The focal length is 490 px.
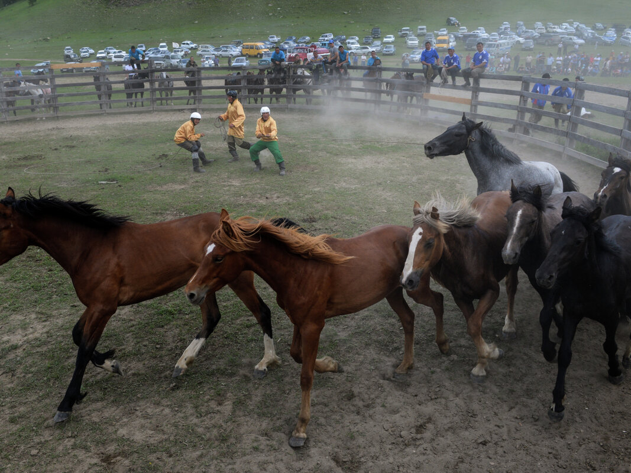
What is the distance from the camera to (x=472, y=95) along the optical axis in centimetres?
1473

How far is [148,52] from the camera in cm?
4479

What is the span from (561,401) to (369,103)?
51.1ft

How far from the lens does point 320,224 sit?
7874 millimetres

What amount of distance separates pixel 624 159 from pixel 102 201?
829cm

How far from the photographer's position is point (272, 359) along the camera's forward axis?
4.57 meters

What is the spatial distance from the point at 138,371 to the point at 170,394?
529 mm

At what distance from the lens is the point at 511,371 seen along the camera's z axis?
4.54 meters

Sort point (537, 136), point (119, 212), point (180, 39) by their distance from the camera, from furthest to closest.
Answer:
point (180, 39)
point (537, 136)
point (119, 212)

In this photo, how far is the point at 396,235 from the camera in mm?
4368

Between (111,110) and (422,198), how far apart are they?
46.0 feet

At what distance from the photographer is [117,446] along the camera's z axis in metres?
3.65

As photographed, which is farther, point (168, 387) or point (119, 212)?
point (119, 212)

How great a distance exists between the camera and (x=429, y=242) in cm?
401

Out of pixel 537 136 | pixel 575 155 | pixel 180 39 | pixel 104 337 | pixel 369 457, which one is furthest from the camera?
pixel 180 39

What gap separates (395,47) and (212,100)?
104ft

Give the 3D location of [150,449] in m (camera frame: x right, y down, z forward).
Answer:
(-1.22, 1.57, 3.61)

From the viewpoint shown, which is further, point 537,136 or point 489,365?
point 537,136

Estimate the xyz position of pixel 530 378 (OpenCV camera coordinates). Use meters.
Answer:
(1.92, 1.26, 4.43)

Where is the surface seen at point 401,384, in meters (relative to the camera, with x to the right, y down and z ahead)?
(0.76, 1.31, 4.38)

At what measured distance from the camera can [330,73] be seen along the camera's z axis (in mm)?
19606

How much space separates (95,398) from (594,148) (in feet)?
39.1

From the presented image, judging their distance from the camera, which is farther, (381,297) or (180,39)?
(180,39)
